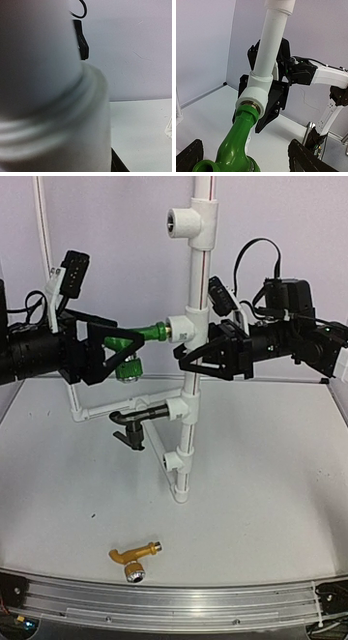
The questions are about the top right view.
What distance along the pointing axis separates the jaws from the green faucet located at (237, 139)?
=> 0.3 in.
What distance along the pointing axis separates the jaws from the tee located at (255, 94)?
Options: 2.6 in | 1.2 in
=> 2.6 in
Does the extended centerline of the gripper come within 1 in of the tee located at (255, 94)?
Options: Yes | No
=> Yes
